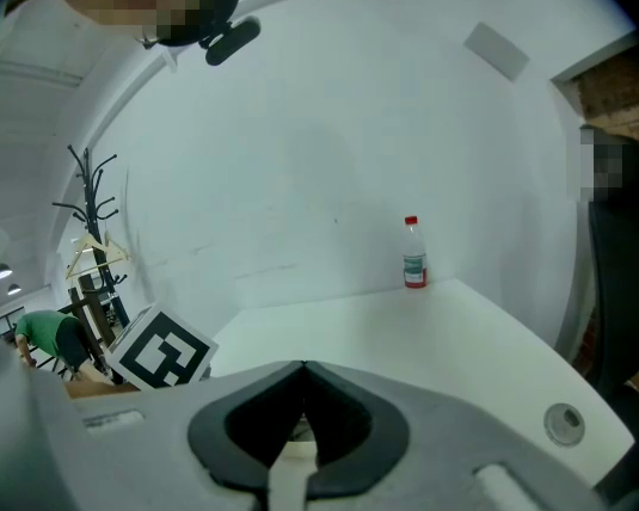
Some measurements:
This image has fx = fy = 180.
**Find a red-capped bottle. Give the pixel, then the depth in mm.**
(412,256), 458 millimetres

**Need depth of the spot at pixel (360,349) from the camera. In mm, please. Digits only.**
340

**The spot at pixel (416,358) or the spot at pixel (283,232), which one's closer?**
spot at pixel (416,358)

